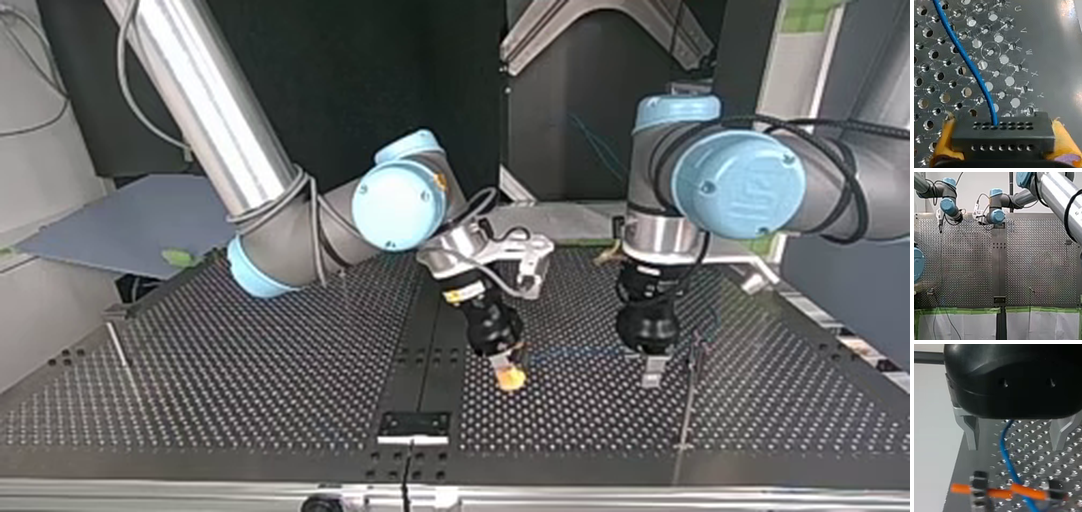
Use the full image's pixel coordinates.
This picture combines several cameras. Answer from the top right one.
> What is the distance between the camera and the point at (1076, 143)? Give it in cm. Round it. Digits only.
25
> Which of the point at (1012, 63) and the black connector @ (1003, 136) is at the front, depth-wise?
black connector @ (1003, 136)
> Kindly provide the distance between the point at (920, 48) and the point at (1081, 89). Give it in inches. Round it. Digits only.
6
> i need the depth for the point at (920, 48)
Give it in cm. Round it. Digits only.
26
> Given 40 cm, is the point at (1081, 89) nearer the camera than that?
Yes
